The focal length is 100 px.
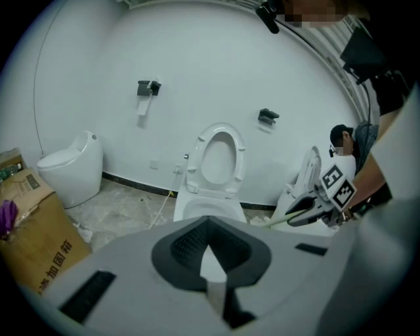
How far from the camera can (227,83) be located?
72.8 centimetres

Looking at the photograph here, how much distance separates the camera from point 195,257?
7.9cm

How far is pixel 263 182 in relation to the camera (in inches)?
42.50

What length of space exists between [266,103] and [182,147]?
0.936m

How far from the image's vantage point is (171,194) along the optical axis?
1.029 meters

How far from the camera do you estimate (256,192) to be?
3.660 ft

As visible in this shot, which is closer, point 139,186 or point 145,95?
point 145,95

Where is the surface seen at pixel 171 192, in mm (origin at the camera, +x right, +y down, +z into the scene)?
(-421, 262, 1023)

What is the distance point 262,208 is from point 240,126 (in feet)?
3.509

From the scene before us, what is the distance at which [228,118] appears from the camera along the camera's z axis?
2.747ft

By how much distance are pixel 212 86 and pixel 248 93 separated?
0.342 metres

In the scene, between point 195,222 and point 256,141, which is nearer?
point 195,222

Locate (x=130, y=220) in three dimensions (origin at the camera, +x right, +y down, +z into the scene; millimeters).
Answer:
(-653, 431, 631)

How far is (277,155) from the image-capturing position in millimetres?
988

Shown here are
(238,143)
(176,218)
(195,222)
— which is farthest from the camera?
(238,143)

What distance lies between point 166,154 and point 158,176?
0.256 metres

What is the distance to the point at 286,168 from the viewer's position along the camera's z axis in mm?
1048
